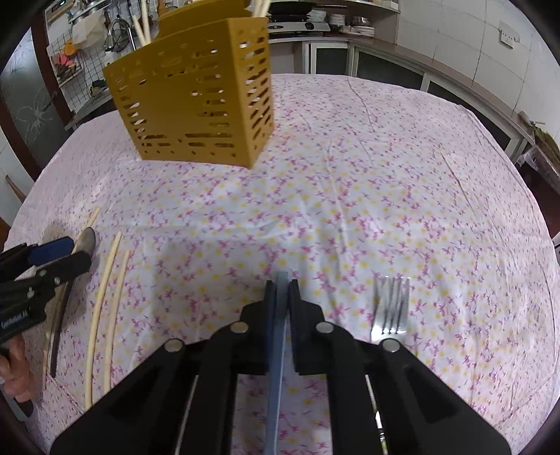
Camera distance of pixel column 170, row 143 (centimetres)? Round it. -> 19 cm or so.
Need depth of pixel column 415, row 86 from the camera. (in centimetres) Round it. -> The depth is 73 cm.
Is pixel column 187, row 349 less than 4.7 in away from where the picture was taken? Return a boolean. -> True
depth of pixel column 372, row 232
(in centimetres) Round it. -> Roughly 14 cm.
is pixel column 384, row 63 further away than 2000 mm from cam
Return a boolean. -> False
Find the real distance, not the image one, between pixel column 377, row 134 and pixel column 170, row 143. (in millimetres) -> About 226 mm apart.
